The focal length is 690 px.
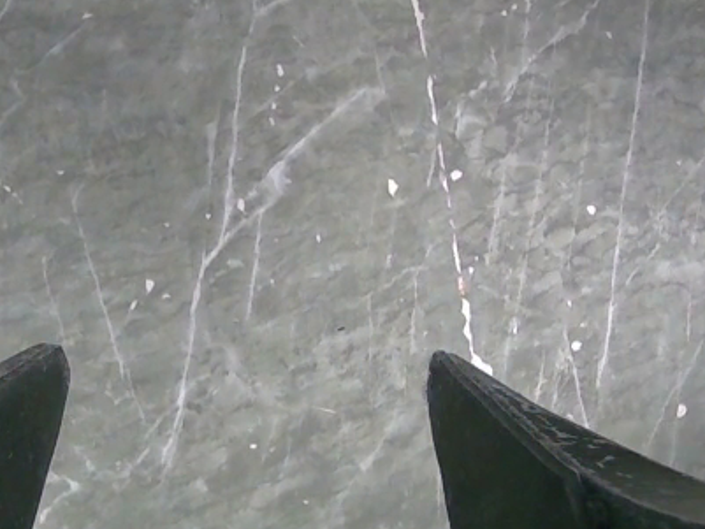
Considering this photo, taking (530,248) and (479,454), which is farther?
(530,248)

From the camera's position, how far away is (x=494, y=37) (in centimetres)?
46.9

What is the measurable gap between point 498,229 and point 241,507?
23.5cm

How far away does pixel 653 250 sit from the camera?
517 millimetres

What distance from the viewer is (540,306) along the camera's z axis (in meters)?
0.464

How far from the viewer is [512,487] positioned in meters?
0.102

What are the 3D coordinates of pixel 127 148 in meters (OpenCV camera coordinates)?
(-0.117, -0.060, 0.348)

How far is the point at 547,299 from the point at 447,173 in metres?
0.109

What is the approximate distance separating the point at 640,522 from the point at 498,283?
1.267ft

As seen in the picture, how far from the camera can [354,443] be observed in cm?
39.1

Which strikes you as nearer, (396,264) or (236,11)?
(236,11)

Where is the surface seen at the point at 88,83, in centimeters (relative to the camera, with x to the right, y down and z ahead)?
(-13.5, -9.3, 34.1)

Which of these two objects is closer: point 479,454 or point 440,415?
point 479,454

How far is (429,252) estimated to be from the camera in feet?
1.405

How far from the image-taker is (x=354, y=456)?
391mm

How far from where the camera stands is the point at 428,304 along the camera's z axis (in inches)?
16.68

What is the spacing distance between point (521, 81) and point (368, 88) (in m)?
0.118

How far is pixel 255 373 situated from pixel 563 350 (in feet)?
0.706

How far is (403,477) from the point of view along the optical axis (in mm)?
404

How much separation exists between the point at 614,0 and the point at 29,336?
1.516 feet

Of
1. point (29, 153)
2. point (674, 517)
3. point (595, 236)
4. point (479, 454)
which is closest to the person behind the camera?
point (674, 517)

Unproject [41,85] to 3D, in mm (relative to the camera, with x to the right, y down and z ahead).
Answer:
(-155, -90, 330)

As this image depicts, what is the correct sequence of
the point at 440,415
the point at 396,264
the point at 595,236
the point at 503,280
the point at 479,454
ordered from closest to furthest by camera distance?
the point at 479,454 → the point at 440,415 → the point at 396,264 → the point at 503,280 → the point at 595,236
